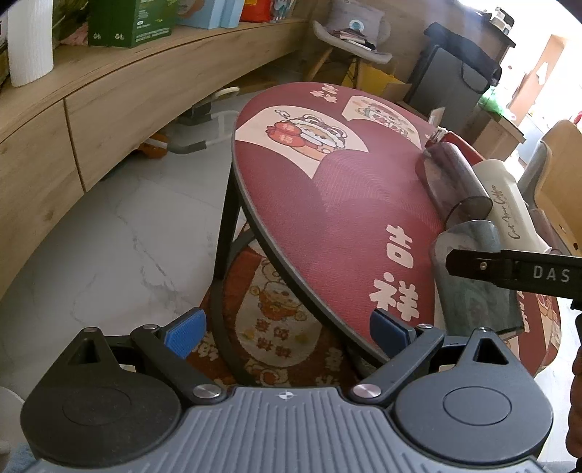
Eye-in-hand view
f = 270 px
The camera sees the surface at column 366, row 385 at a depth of 6.3 cm.
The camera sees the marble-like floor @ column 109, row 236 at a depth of 60.1 cm.
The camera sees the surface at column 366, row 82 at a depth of 128.7 cm.
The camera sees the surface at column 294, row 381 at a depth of 52.8 cm.
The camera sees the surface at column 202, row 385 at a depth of 6.1 cm.
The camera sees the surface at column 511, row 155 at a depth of 135.8 cm.
